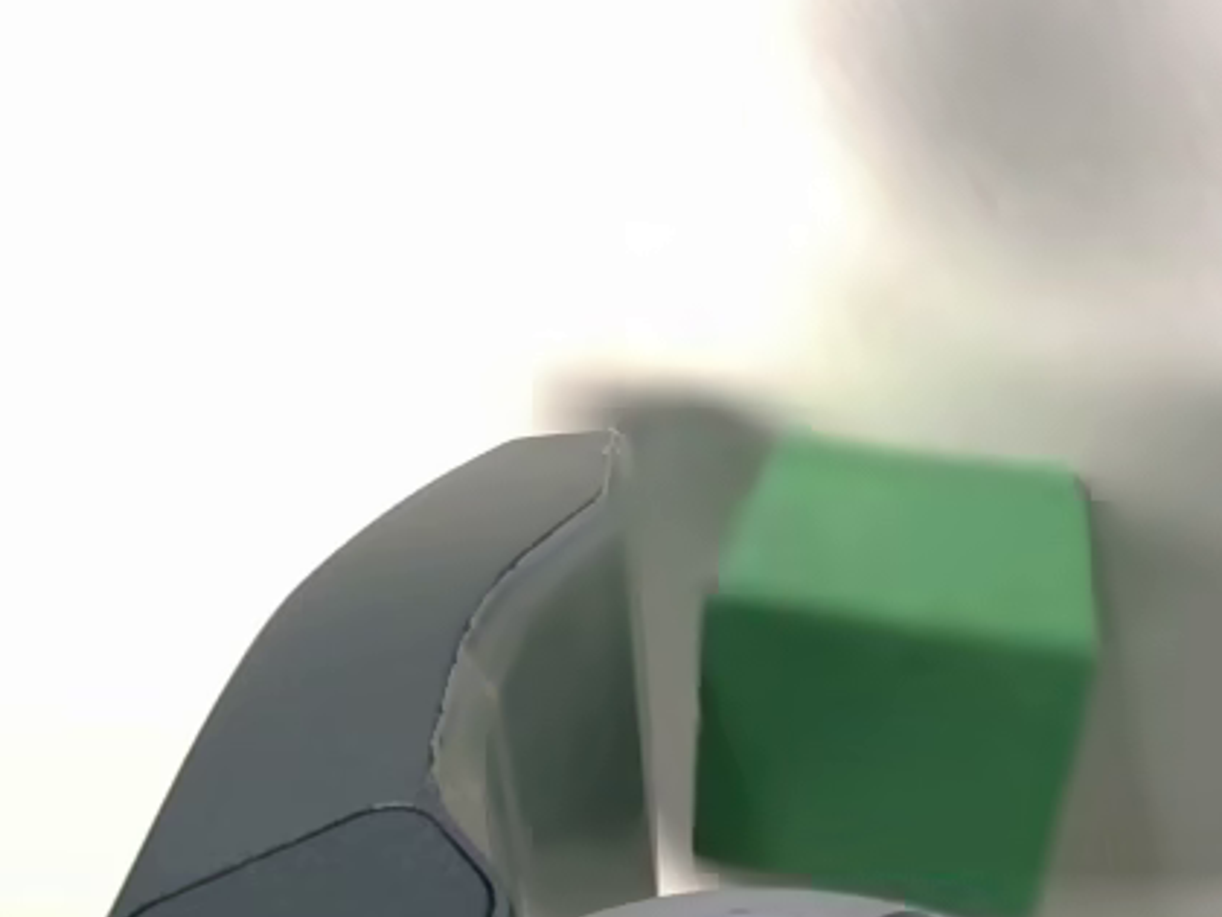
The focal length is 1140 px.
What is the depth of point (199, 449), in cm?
18.1
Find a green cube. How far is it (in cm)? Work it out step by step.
Position in the image: (900, 618)
Opposite edges: (702, 653), (1083, 701)
Size in pixels = √((1083 - 702)² + (701 - 653)²) = 384 px
True size ≈ 3.7 cm
Distance from the camera = focal length × true size / size in pixels = 1140 × 3.7 / 384 = 11.0 cm
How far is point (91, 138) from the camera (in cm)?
16.0
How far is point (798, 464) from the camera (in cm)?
14.0
